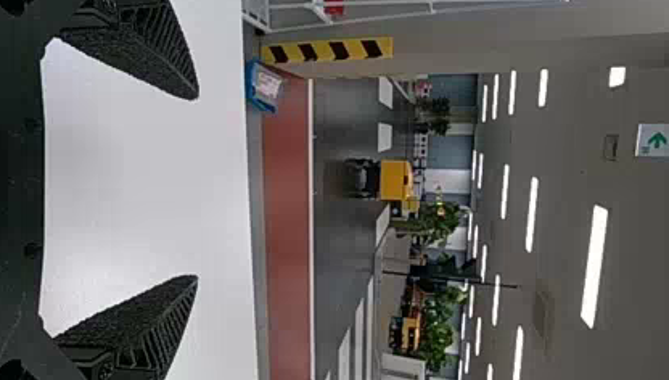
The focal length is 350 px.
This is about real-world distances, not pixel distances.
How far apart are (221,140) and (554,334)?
5.493m

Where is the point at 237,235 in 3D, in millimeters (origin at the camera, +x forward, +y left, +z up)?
(475, 132, -62)

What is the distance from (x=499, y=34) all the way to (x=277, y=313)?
7.946 feet

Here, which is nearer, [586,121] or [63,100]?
[63,100]

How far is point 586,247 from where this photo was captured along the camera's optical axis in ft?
12.427

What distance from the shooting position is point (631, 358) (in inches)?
112.26

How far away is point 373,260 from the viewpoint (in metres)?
6.669

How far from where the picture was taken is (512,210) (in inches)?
289.00

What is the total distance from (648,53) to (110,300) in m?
2.640

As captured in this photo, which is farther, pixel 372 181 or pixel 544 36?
pixel 372 181

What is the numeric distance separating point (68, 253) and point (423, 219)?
9346mm

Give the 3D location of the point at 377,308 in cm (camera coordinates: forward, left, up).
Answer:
(698.0, -85.5, -236.7)

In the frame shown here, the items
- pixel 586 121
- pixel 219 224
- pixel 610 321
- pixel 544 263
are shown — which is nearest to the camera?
pixel 219 224

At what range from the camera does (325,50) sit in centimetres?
201.1

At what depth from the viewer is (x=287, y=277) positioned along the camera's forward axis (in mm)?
2907

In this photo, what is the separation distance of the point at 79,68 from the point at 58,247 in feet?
0.436

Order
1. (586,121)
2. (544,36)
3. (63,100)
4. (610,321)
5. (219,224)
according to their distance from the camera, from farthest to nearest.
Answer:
(586,121) → (610,321) → (544,36) → (219,224) → (63,100)

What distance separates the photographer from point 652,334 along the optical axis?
260.8 centimetres

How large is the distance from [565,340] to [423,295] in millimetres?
9499

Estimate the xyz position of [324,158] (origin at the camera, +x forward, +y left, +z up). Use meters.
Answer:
(3.628, 0.107, 0.327)

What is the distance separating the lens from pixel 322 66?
236.5cm

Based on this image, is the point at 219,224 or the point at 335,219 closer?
the point at 219,224

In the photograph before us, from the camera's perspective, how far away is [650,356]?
2623 millimetres
